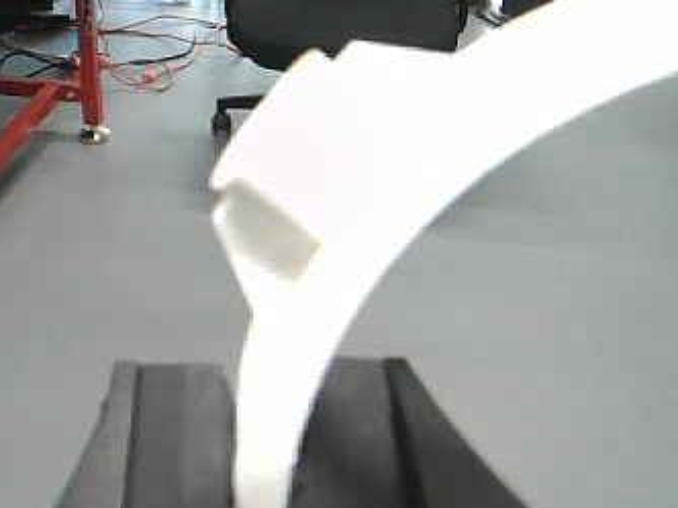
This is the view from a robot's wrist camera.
Q: For this image, determine the depth of the squared fitting near (291, 174). (Unit: meters) Leave out the unit.
A: 0.09
Q: Estimate the real-world distance between the spot at (19, 225) and the spot at (572, 96). (Unit: meters) Leave out the unit.
A: 2.10
Q: Find the depth of the spot at (493, 76). (Unit: meters) Leave out the unit.
A: 0.09
Q: What's the z-distance of the spot at (19, 225) from the camera (meters)? Leave out the unit.
A: 2.08
Q: Has the spot at (121, 223) got more than 3 meters of space between it and the camera?
A: no
Q: Give the depth of the spot at (154, 143) relative to the camera. (Unit: meters) Leave out the unit.
A: 2.40
